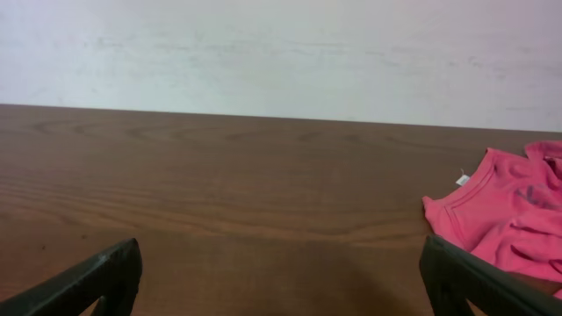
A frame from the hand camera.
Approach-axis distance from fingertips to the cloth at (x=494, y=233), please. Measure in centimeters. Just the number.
15.6
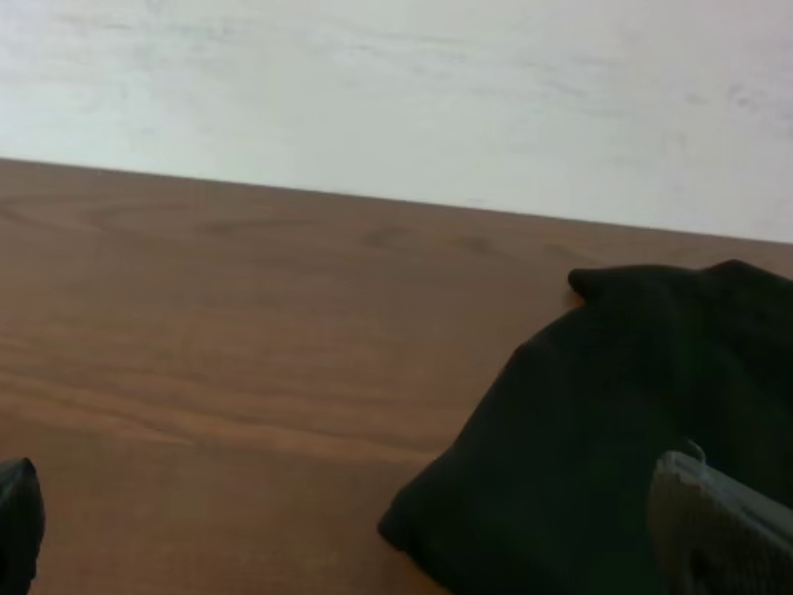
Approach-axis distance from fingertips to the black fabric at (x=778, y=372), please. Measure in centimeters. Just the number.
26.8
